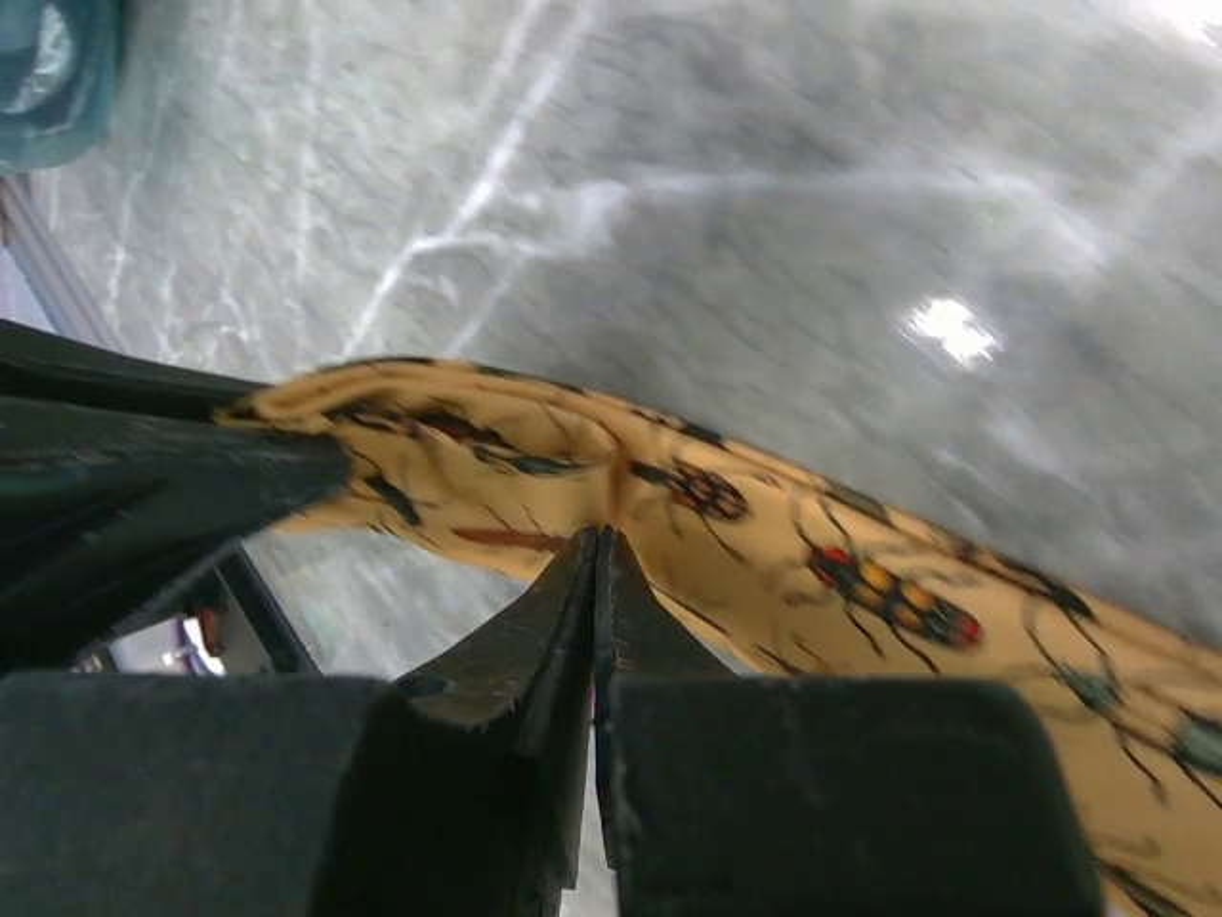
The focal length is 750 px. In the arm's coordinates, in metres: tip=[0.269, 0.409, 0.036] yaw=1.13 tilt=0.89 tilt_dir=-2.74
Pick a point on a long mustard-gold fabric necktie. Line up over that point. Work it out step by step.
Long mustard-gold fabric necktie: at (482, 463)
Going straight down, the gripper lands at: (664, 517)
Gap right in the image ≈ -0.020 m
Gap up in the image ≈ 0.016 m
Image right, in the arm's axes = (cos(yaw), sin(yaw)) = (cos(1.13), sin(1.13)) = (0.427, 0.904)
Image up, in the arm's axes = (-sin(yaw), cos(yaw)) = (-0.904, 0.427)
Move = gap right * image right + gap up * image up = -0.020 * (0.427, 0.904) + 0.016 * (-0.904, 0.427) = (-0.023, -0.011) m
Goal = tip + move = (0.269, 0.409) + (-0.023, -0.011) = (0.246, 0.398) m
Distance to move = sqrt((-0.023)^2 + (-0.011)^2) = 0.025 m
Lined up before the move (within 0.02 m)? 0.025 >= 0.02, so no
